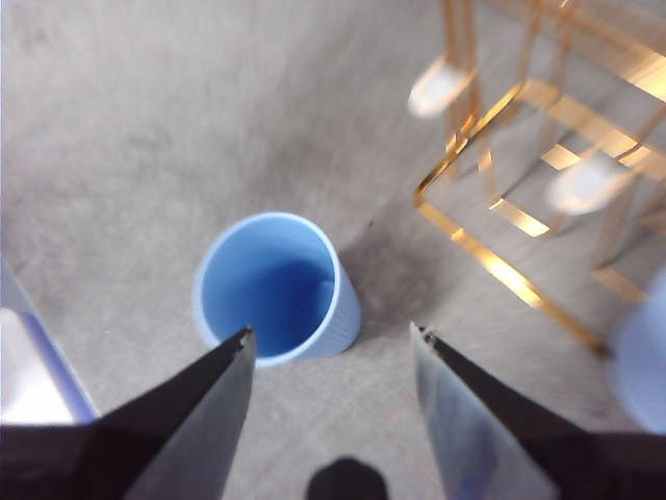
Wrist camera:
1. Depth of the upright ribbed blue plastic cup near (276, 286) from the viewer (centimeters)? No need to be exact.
32 cm
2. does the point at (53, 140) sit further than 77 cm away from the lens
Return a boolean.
false
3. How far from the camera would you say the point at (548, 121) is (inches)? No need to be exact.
13 in
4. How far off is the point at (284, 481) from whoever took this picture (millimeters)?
312 mm
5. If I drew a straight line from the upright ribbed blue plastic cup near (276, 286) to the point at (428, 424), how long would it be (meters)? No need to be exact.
0.21 m
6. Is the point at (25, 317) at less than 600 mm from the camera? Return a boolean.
true
